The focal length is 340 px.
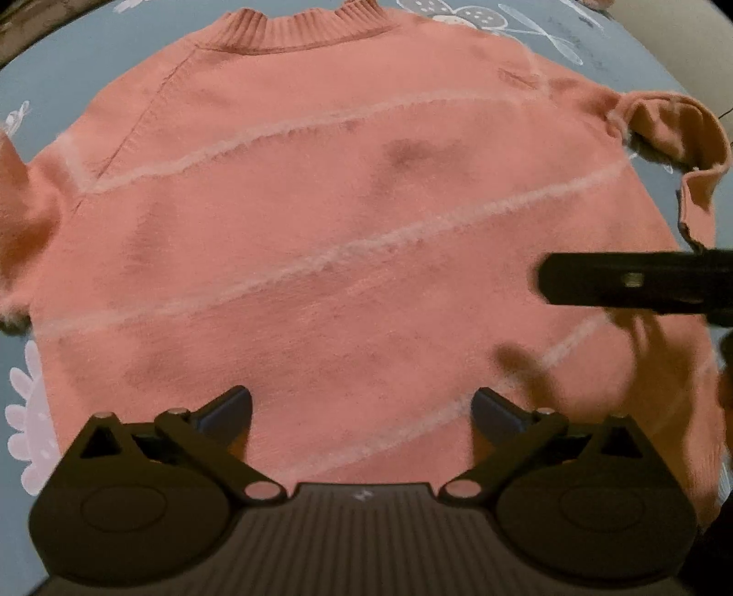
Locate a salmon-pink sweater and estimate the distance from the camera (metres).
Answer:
[347,239], 0.158 metres

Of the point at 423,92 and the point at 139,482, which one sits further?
the point at 423,92

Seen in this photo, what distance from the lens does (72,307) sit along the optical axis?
0.132m

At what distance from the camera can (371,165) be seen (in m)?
0.171

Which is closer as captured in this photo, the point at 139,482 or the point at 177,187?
the point at 139,482

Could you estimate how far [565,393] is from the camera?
0.491ft

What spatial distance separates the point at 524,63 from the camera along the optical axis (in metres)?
0.227

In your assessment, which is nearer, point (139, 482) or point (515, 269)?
point (139, 482)

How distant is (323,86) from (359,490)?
21.8 centimetres

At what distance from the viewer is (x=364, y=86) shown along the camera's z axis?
0.189 meters

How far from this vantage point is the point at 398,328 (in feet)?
0.490

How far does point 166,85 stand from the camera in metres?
0.173

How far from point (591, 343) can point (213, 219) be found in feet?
0.683

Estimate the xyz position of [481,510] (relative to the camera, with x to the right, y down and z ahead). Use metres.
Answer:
(0.022, 0.037, 0.054)

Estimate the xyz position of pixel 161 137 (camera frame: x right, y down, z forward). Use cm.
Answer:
(-12.1, -10.4, 16.3)

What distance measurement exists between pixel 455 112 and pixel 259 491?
0.226 m

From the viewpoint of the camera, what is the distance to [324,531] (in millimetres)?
49

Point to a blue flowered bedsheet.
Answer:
(572, 41)

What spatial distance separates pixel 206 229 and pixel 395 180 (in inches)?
3.88
